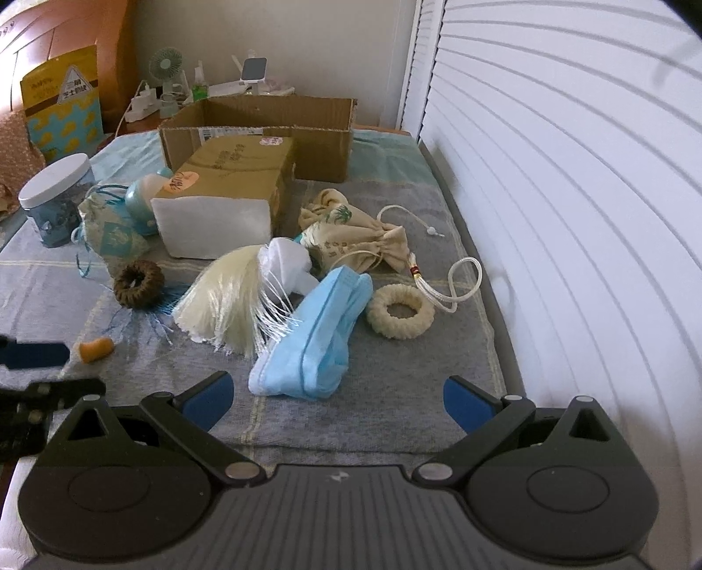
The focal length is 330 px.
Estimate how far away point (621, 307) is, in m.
0.11
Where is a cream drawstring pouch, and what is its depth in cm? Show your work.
Position in the image: (340, 234)
Edges: (301, 232), (404, 229)
Apparent size = √((404 − 301)² + (232 − 229)²) = 103 px
True size ≈ 7.5 cm
Distance = focal length × true size / apparent size = 330 × 7.5 / 103 = 24.0 cm
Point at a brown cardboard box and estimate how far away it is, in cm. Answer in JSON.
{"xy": [298, 119], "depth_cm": 40.2}
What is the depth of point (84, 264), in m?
0.24
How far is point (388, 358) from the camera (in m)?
0.20
